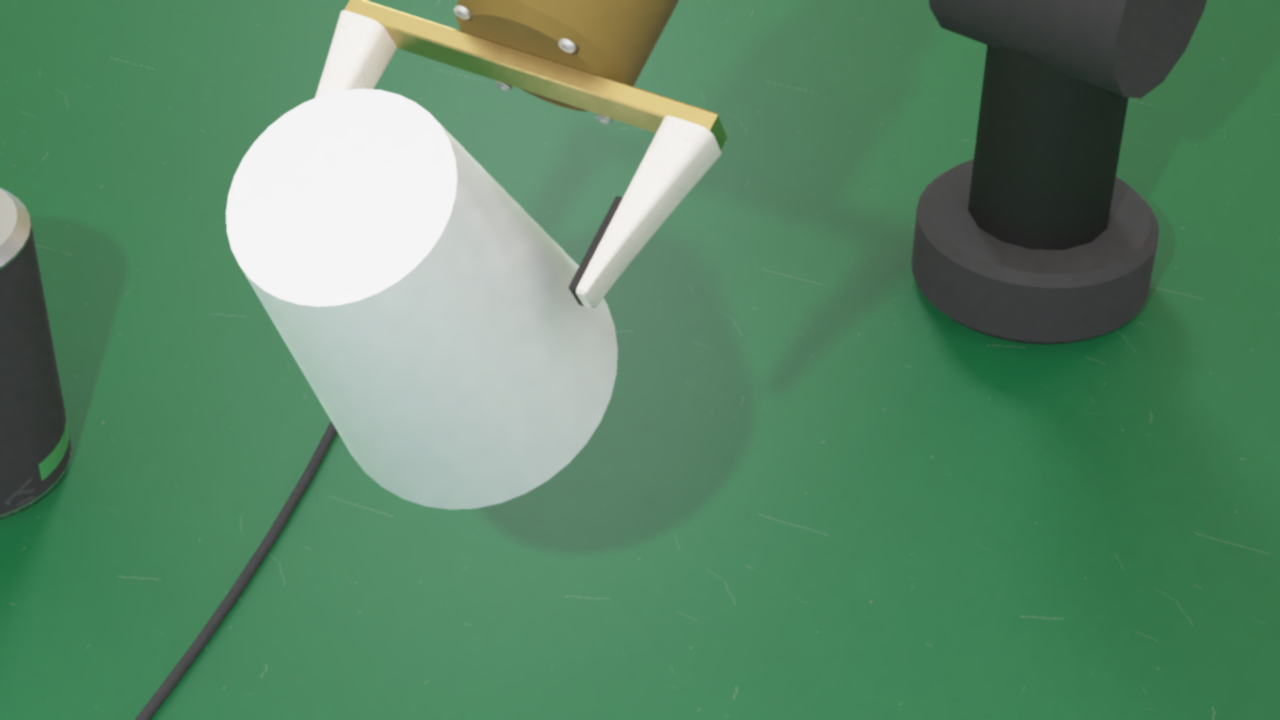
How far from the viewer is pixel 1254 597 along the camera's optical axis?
0.799 metres

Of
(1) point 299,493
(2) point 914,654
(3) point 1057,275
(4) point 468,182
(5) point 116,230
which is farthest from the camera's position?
(5) point 116,230

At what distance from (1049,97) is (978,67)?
0.771ft

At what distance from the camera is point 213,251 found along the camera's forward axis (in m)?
0.966

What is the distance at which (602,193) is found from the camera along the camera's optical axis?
1.006 metres

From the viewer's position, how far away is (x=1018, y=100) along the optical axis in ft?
2.877

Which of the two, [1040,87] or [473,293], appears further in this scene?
[1040,87]

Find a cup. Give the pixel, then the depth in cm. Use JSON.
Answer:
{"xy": [419, 301], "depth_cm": 56.2}

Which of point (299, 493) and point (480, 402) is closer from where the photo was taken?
point (480, 402)

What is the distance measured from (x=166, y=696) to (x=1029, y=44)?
15.68 inches

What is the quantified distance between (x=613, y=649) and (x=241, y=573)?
137 millimetres

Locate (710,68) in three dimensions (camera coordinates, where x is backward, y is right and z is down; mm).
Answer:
(-1097, 34, -142)

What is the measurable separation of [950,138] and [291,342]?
1.725ft

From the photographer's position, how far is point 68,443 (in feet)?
2.771

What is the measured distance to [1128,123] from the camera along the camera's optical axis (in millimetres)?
1060

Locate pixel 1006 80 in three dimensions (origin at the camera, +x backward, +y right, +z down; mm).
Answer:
(-878, 143, -109)

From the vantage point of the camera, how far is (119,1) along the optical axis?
45.07 inches

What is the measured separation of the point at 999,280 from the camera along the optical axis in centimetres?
90.1
